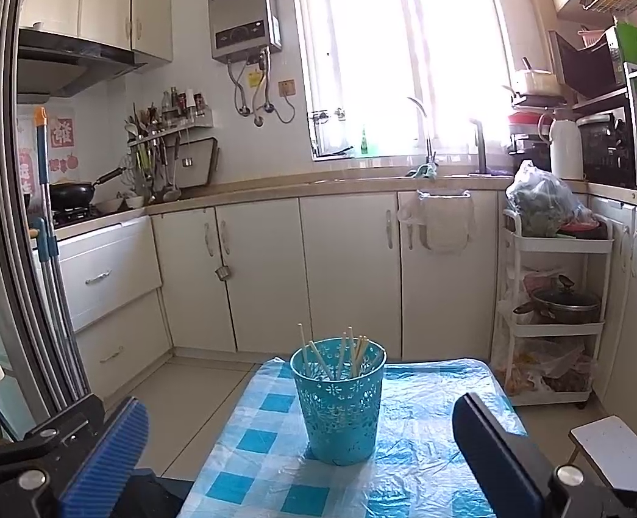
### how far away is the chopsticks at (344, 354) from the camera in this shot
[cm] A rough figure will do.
56 cm.

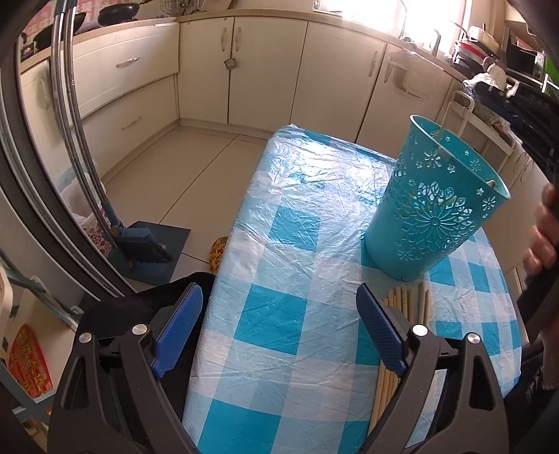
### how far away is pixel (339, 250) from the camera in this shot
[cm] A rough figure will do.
24 cm.

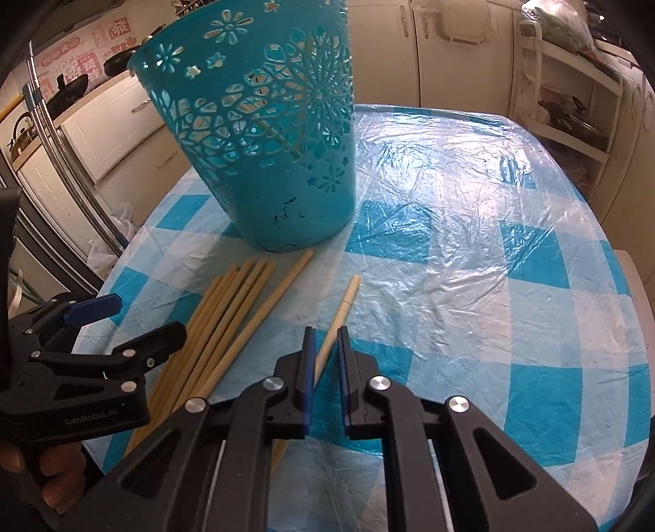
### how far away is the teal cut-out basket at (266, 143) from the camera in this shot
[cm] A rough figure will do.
11 cm.

